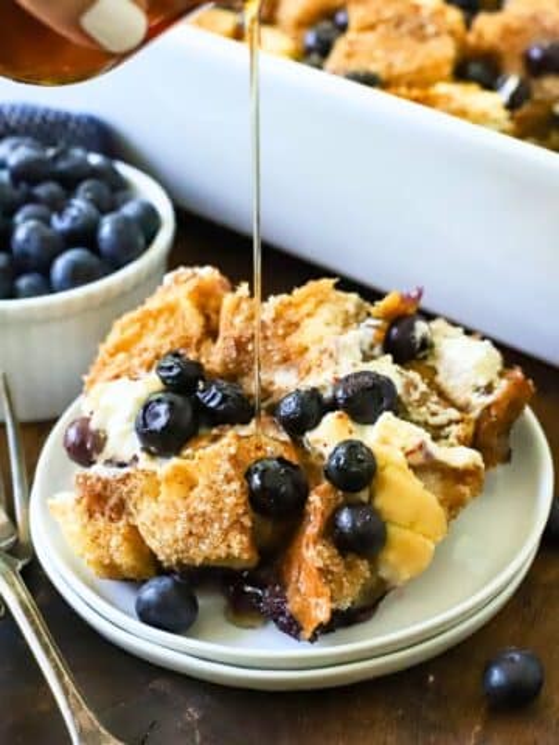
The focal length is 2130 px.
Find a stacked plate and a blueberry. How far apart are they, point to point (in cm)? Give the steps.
Stacked plate: pixel (348, 651), depth ≈ 59.5 cm
Blueberry: pixel (365, 396), depth ≈ 62.9 cm
Gap in the image plane ≈ 7.1 cm
Depth gap = 62.9 − 59.5 = 3.4 cm
Total distance = √(gap in the image plane² + depth gap²) = √(7.1² + 3.4²) = 7.9 cm
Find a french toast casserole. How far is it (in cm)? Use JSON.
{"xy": [306, 458], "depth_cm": 62.5}
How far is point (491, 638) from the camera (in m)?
0.628
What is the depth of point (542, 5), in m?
0.833
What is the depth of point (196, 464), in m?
0.612
